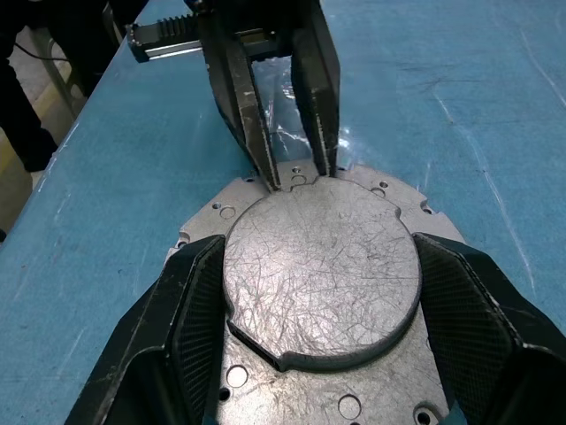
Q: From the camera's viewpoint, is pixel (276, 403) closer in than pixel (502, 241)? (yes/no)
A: yes
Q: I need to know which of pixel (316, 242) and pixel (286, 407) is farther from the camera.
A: pixel (316, 242)
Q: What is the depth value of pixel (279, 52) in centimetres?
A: 14.9
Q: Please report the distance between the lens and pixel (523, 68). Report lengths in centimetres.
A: 24.0
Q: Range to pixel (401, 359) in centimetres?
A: 8.2
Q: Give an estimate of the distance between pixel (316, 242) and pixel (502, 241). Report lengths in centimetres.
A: 10.3
